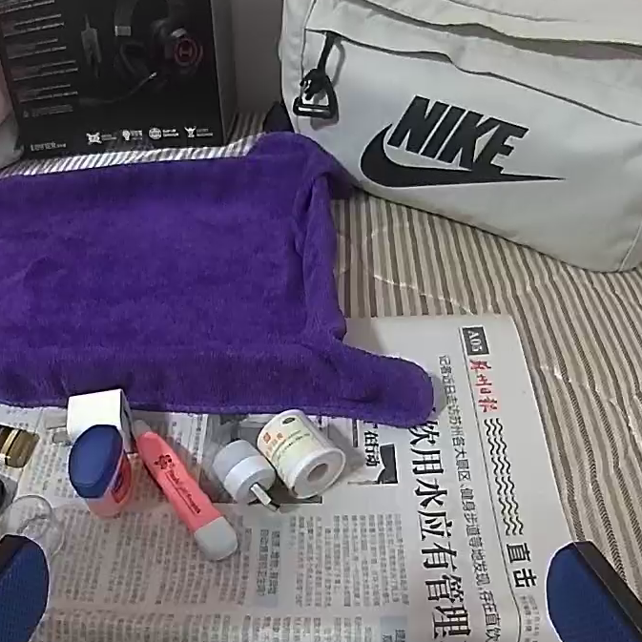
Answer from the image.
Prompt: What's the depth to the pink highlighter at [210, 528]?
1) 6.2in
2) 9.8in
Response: 2

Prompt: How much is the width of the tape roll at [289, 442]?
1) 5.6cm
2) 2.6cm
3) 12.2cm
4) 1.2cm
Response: 2

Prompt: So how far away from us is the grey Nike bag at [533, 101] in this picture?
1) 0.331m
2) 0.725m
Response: 1

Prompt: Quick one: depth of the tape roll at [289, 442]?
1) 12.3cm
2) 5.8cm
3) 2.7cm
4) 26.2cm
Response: 4

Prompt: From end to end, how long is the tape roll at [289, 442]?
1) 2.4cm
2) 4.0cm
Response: 2

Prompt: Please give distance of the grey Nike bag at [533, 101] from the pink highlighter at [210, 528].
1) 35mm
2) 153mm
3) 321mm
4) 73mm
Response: 3

